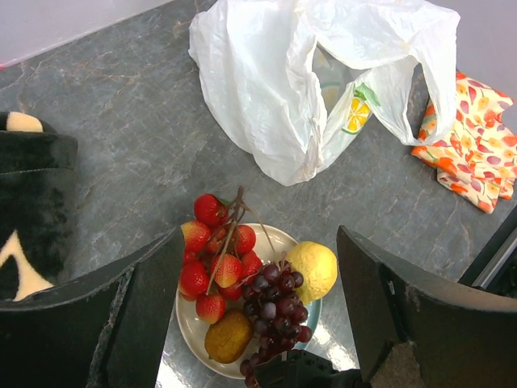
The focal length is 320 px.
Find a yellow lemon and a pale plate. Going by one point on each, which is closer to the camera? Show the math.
Yellow lemon: pixel (314, 269), depth ≈ 40.9 cm
Pale plate: pixel (279, 236), depth ≈ 48.0 cm
Compare the depths: 40.9 < 48.0
Answer: yellow lemon
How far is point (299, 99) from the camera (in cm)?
38.4
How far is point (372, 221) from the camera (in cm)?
54.3
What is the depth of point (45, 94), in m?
0.45
